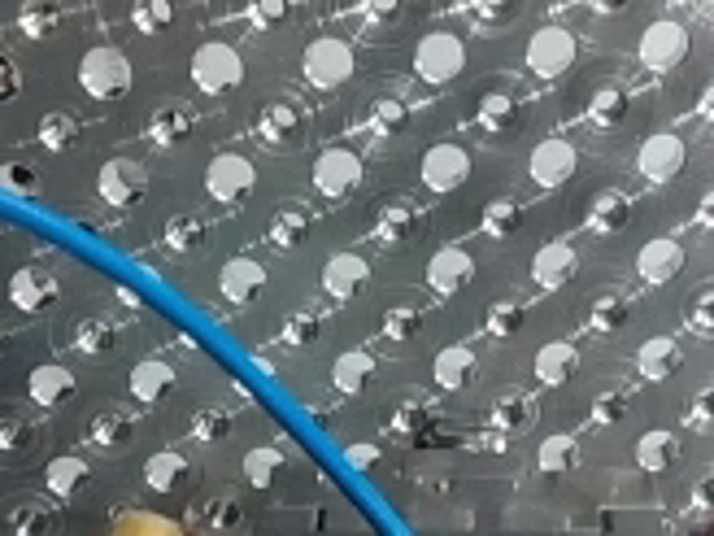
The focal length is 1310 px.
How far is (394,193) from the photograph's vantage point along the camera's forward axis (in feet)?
0.80

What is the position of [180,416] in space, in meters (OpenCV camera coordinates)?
(-0.035, 0.030, 0.262)

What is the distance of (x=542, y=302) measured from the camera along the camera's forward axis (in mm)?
250

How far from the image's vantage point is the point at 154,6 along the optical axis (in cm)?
23.8

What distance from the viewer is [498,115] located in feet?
0.79

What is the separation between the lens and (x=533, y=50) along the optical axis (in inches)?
9.27

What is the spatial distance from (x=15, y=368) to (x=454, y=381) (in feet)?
0.28

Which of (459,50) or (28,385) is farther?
(28,385)

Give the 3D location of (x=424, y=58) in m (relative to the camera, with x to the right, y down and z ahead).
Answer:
(0.012, -0.037, 0.237)

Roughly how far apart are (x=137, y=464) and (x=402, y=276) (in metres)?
0.07

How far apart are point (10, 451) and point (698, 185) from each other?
0.475 feet

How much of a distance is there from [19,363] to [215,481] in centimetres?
4.5

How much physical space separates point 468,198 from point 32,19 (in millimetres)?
84

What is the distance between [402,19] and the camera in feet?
0.77

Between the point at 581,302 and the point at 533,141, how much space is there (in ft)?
0.11

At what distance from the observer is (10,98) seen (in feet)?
0.80

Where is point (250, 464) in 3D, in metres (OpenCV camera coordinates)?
(-0.022, 0.040, 0.264)

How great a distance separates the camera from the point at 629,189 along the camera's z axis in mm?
242

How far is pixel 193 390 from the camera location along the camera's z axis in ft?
0.85

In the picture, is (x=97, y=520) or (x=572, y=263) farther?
(x=97, y=520)

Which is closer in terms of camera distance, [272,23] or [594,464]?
[272,23]
